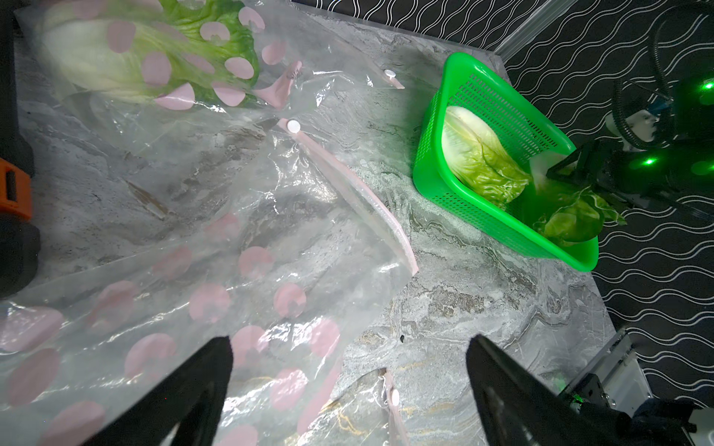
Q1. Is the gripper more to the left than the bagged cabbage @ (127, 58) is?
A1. No.

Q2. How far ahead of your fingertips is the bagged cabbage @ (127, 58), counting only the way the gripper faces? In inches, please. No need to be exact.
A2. 6

